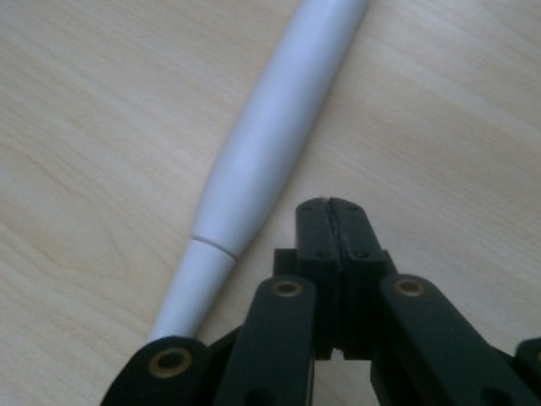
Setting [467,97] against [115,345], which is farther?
[467,97]

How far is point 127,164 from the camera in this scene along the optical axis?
0.470 ft

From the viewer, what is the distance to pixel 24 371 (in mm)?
120

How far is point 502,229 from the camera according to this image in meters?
0.133

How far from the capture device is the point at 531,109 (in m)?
0.151

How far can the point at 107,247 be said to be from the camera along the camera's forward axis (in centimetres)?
13.2

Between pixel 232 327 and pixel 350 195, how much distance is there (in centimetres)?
6.4

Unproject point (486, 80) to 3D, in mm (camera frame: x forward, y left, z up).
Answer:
(157, -96, 54)

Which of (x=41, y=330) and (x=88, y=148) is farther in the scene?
(x=88, y=148)

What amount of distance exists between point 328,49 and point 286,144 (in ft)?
0.143

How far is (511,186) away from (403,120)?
0.163 ft

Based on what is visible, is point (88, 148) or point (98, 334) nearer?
point (98, 334)

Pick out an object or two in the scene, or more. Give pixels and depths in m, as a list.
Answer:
- pen [273, 144]: 0.130 m

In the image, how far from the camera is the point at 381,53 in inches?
6.36

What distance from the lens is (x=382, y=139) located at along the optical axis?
0.481 ft

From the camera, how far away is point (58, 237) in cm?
13.4

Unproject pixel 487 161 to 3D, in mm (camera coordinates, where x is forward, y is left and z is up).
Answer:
(143, -88, 17)

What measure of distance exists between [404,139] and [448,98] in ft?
0.097
